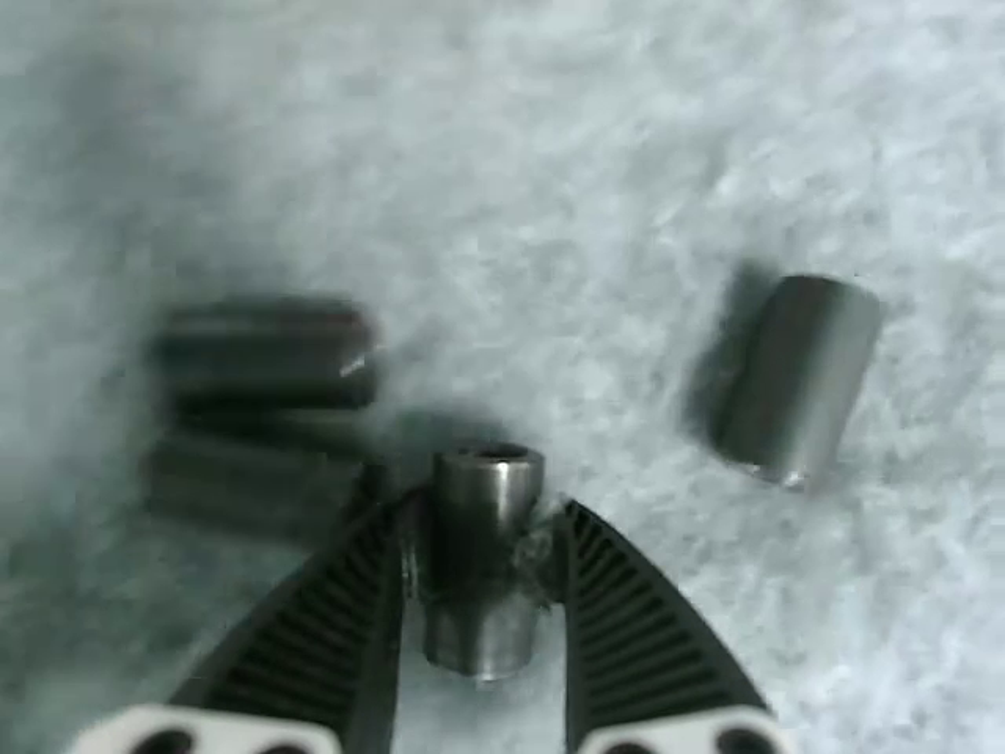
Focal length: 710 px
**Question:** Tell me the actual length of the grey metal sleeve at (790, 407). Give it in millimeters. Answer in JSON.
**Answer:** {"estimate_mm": 33}

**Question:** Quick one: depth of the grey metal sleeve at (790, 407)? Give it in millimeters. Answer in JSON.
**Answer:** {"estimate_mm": 109}

